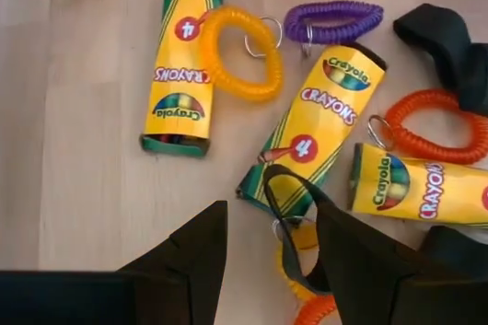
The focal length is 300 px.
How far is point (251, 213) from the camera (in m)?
0.163
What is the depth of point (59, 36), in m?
0.207
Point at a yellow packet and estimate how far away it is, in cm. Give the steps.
Pixel: (406, 188)
Edges: (439, 222), (448, 163)
Span in pixels = √((448 - 439)² + (222 - 163)²) = 60 px
True span ≈ 2.9 cm
Depth = focal length × true span / span in pixels = 300 × 2.9 / 60 = 14.5 cm
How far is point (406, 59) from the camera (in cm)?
18.1
